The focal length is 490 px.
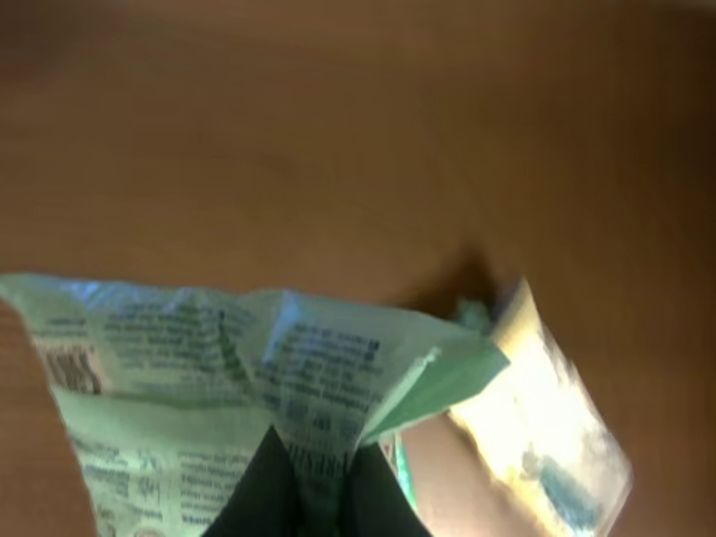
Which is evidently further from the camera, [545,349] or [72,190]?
[545,349]

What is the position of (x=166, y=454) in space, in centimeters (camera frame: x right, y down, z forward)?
(-4.3, 4.2, 10.6)

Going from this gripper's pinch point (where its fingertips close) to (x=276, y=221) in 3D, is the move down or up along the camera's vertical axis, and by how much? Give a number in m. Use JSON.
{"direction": "up", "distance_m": 0.075}

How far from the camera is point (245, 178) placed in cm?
41.3

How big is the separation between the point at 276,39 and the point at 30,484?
16.50 inches

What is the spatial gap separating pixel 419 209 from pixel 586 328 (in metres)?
0.210

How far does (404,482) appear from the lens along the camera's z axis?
0.425 meters

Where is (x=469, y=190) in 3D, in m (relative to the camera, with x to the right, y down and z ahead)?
(0.106, -0.076, 0.478)

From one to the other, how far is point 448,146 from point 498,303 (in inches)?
6.23

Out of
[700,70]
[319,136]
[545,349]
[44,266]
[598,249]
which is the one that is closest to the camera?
[44,266]

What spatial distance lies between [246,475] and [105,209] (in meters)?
0.369

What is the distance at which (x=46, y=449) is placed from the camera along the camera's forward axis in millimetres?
348

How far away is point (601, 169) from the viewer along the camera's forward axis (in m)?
0.528

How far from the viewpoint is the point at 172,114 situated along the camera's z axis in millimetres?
399

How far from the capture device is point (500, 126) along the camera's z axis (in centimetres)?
49.6

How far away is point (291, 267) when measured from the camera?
41.7 cm

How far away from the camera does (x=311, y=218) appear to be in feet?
1.399

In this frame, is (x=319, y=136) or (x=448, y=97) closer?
(x=319, y=136)

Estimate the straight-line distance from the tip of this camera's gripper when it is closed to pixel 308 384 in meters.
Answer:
0.018

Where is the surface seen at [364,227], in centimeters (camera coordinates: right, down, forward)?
(0.5, -3.7, 44.1)

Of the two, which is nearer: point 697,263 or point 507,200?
point 507,200

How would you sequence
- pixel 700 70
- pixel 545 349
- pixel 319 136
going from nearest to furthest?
pixel 319 136
pixel 545 349
pixel 700 70

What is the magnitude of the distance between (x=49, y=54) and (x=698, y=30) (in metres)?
0.687

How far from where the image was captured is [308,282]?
42.0cm

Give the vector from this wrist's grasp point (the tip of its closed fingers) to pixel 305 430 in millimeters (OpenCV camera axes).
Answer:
(-1, -8, -15)

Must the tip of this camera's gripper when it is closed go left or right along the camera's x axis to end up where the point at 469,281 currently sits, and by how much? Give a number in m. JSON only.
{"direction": "right", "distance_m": 0.112}
